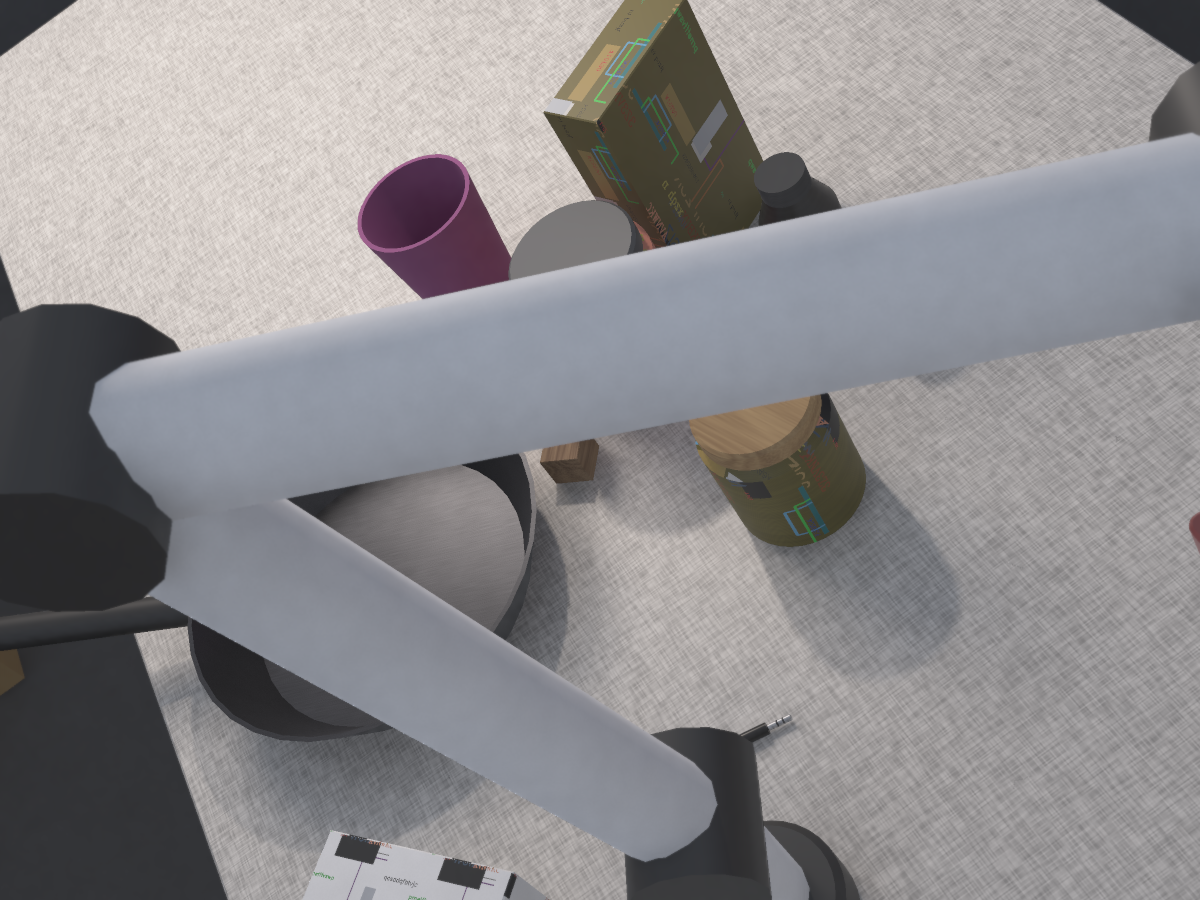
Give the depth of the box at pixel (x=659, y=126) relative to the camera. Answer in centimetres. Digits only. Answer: 94.7
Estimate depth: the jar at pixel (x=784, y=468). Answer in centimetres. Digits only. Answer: 83.6
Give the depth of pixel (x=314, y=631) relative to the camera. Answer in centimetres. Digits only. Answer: 50.2
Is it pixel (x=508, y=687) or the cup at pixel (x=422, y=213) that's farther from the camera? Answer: cup at pixel (x=422, y=213)
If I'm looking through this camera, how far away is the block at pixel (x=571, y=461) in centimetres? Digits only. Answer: 97.0
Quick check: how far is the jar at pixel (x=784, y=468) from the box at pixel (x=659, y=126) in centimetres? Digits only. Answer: 23.7
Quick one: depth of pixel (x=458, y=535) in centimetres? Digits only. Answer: 100.0
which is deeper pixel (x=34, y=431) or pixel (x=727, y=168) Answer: pixel (x=727, y=168)
